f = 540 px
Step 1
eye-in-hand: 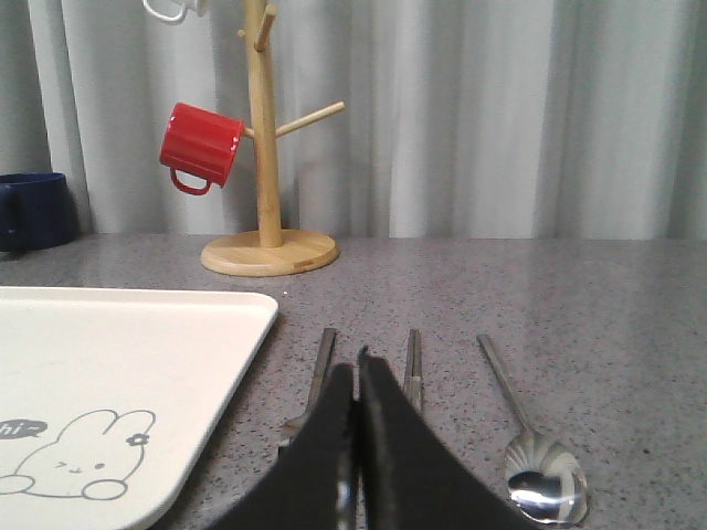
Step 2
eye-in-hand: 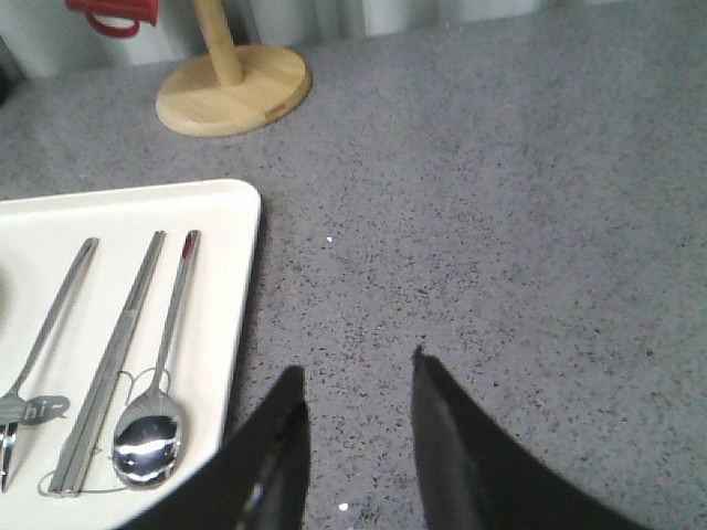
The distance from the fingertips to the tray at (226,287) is 25 centimetres.
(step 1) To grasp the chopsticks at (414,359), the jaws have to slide right.
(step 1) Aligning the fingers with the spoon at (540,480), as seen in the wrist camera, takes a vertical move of 12 centimetres down.
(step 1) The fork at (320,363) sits 26 centimetres from the gripper's fingertips.
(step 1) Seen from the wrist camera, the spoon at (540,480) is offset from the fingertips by 8 centimetres to the right.
